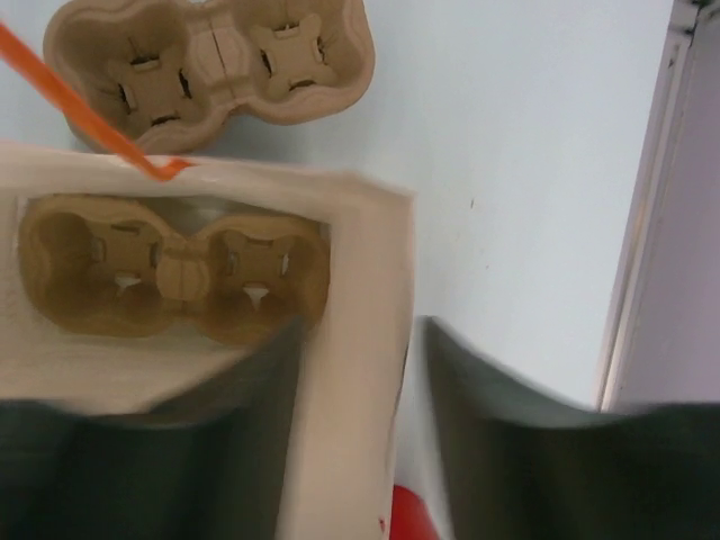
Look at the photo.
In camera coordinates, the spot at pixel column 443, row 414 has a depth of 11.4 centimetres.
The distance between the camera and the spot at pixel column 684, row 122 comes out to 45.0 centimetres.
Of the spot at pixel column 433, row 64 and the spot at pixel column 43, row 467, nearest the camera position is the spot at pixel column 43, row 467.
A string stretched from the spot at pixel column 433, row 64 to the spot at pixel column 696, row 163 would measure 29.7 centimetres.
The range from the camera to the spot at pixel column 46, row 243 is 29.7 centimetres.
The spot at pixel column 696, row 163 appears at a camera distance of 44.9 centimetres.
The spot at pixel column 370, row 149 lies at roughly 38.4 centimetres from the camera.
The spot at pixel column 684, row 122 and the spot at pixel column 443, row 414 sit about 49.6 centimetres from each other.
